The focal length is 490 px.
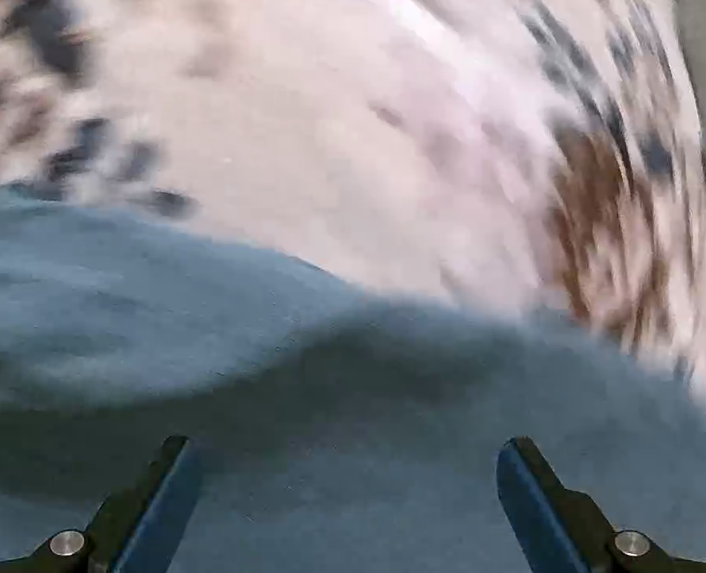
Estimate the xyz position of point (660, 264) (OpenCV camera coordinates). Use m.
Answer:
(0.205, -0.017, 0.279)

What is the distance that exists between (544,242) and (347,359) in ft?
0.398

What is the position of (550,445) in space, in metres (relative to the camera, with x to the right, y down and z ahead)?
(0.099, 0.079, 0.220)

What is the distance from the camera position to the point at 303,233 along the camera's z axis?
0.604 feet

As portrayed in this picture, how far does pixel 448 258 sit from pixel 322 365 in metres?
0.073

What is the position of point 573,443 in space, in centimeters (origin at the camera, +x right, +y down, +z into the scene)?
(11.6, 8.1, 22.7)

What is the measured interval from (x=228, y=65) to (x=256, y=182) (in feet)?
0.169

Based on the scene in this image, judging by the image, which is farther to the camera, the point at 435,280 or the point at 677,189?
the point at 677,189

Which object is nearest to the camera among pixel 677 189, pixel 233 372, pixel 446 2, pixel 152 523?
pixel 152 523

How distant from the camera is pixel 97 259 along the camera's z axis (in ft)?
0.499

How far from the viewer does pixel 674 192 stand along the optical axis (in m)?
0.299

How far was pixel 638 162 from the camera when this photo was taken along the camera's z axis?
281mm

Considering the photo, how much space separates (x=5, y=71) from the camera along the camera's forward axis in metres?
0.141

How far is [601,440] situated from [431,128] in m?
0.188

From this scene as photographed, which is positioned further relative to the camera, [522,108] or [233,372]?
[522,108]

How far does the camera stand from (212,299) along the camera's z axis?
16.5cm

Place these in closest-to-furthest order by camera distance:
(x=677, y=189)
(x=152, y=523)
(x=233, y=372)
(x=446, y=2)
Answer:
1. (x=152, y=523)
2. (x=233, y=372)
3. (x=446, y=2)
4. (x=677, y=189)

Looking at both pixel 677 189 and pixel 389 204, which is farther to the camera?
pixel 677 189

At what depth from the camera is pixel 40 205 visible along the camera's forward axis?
0.146m

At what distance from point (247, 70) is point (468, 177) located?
109 millimetres

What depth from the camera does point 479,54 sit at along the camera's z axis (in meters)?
0.230

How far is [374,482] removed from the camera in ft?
0.601

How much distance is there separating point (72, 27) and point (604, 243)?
28.7cm
